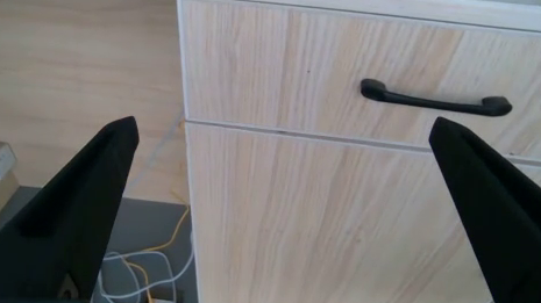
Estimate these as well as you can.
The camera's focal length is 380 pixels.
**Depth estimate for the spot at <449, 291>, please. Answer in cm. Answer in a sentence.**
The distance from the camera to the spot at <449, 291> is 58 centimetres.

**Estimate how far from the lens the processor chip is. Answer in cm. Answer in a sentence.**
I don't see the processor chip anywhere in the frame.

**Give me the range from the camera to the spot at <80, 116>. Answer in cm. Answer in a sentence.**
From where the picture was taken, the spot at <80, 116> is about 108 centimetres away.

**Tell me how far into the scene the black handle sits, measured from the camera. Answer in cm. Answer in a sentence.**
The distance from the camera to the black handle is 33 centimetres.

